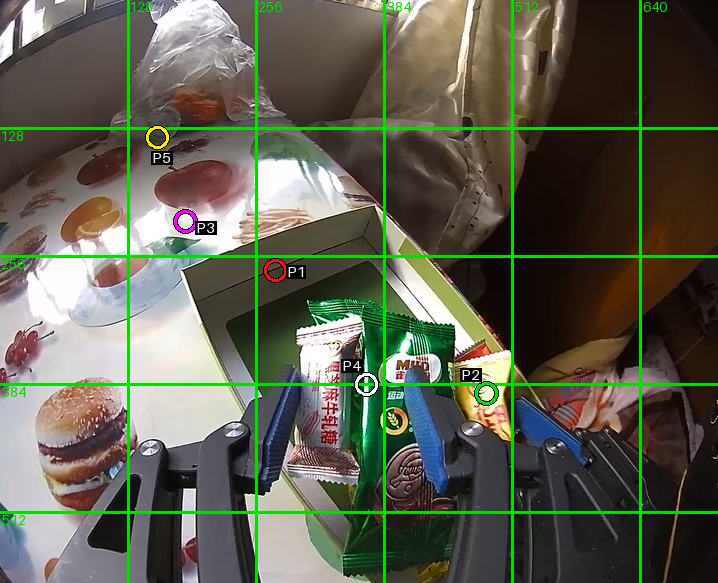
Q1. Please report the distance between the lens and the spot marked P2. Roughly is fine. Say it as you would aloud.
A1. one hundred thirty-nine millimetres

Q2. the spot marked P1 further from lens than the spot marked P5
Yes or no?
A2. no

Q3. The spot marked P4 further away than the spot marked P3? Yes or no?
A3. no

